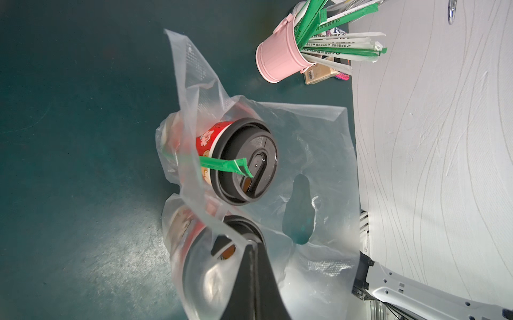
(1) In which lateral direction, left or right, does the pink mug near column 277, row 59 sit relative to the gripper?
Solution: right
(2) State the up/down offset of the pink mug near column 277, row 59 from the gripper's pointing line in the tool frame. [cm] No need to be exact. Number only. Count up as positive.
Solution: 9
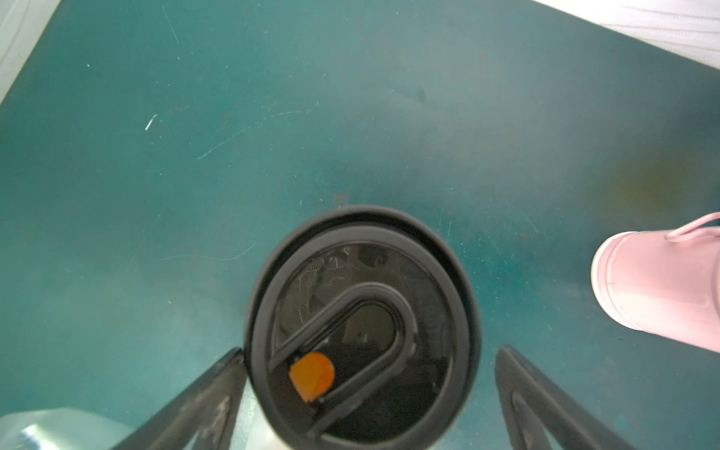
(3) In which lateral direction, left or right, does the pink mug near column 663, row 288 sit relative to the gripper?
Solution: right
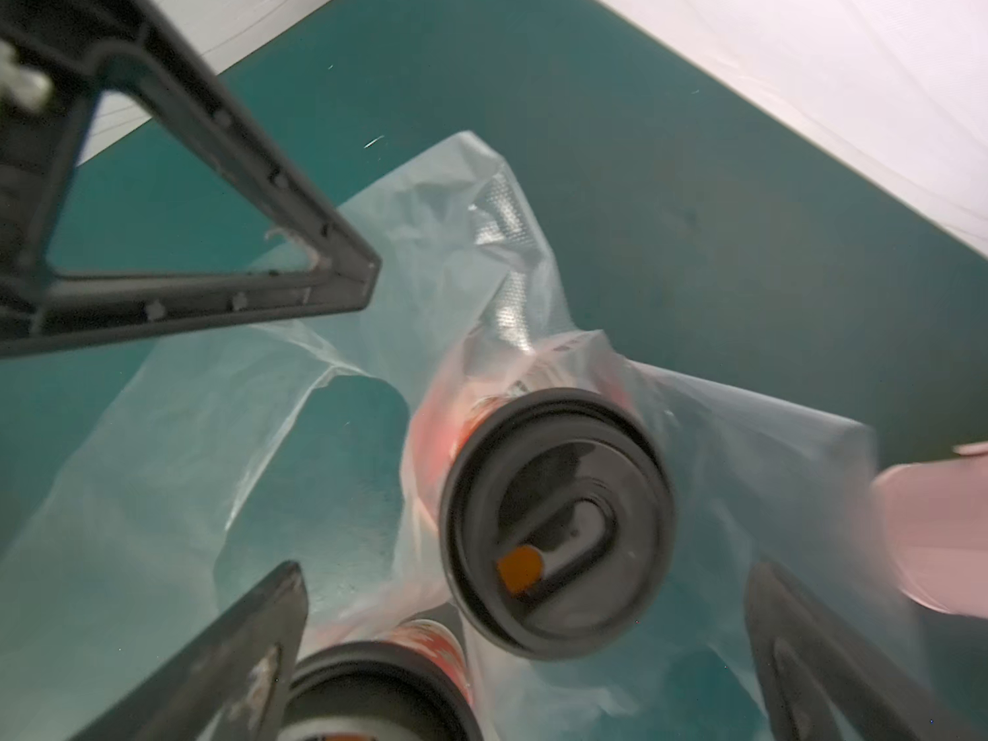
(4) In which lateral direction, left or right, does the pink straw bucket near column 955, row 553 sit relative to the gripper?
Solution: right
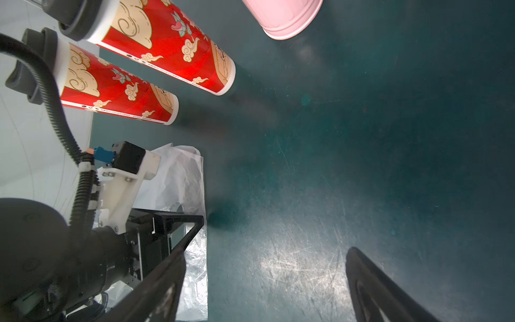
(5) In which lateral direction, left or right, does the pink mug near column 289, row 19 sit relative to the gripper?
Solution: right
